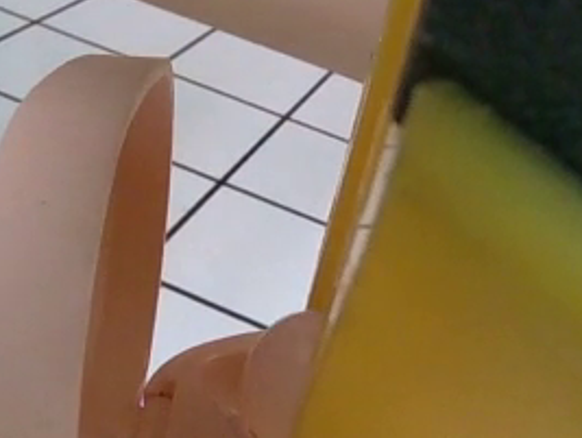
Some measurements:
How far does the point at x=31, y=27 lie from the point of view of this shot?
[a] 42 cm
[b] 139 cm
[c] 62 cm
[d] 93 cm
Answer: c
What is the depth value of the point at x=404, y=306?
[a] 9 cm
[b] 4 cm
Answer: b
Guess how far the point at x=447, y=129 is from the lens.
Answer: 4 cm
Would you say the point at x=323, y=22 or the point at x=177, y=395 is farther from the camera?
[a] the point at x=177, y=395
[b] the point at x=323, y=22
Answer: b
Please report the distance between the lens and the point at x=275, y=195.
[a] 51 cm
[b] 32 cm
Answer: a
